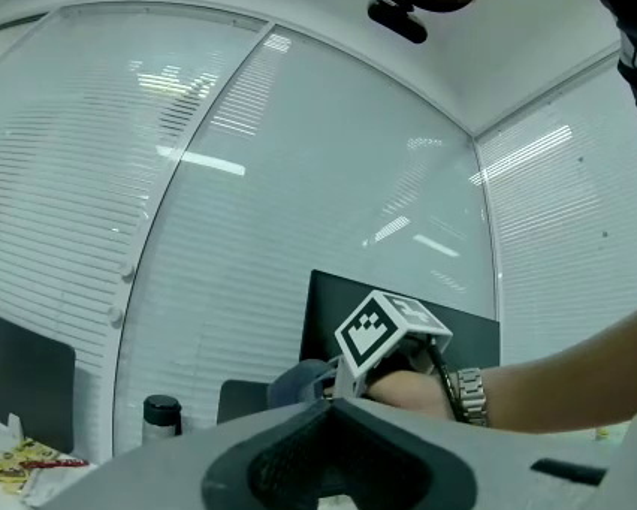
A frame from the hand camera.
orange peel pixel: not visible
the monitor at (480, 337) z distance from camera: 506 millimeters
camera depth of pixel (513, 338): 749 millimeters
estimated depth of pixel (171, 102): 546 millimeters
